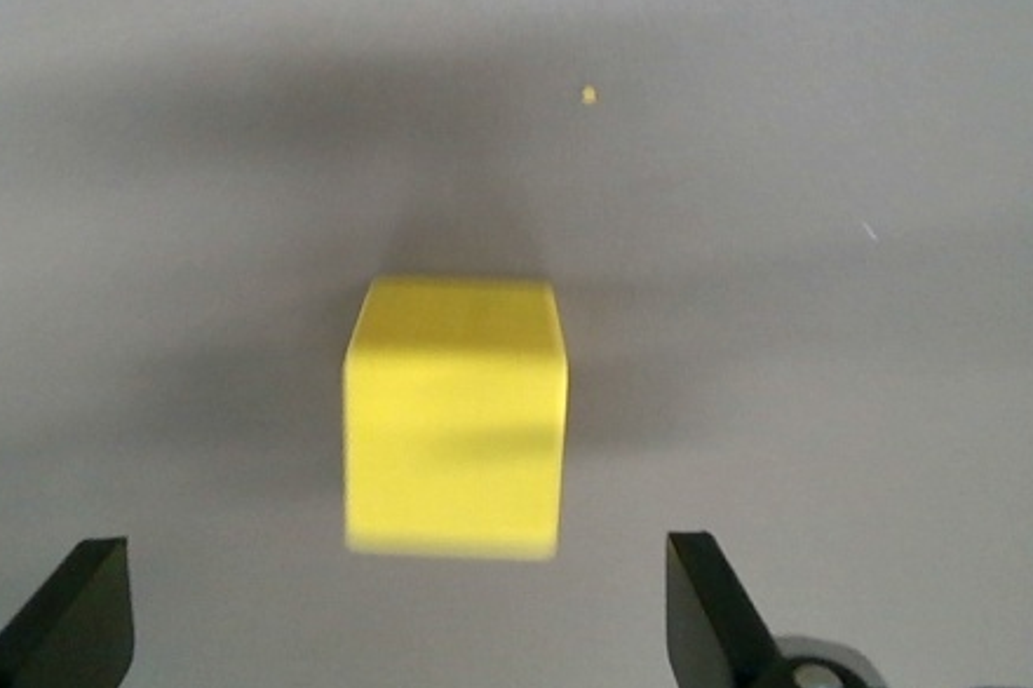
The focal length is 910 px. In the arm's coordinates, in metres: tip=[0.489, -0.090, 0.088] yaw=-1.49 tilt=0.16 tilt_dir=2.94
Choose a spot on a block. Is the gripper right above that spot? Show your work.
Block: pixel (454, 414)
Spot straight below the gripper: (417, 433)
Offset right in the image ≈ 0.007 m
Offset up in the image ≈ 0.004 m
Image right, in the arm's axes = (cos(yaw), sin(yaw)) = (cos(-1.49), sin(-1.49)) = (0.081, -0.997)
Image up, in the arm's axes = (-sin(yaw), cos(yaw)) = (0.997, 0.081)
Move = offset right × image right + offset up × image up = 0.007 × (0.081, -0.997) + 0.004 × (0.997, 0.081) = (0.005, -0.007) m
New position = tip + move = (0.489, -0.090) + (0.005, -0.007) = (0.494, -0.097) m
Length of the move = √(0.005² + (-0.007)²) = 0.009 m
Lined up (within 0.02 m)? 0.009 < 0.02, so yes
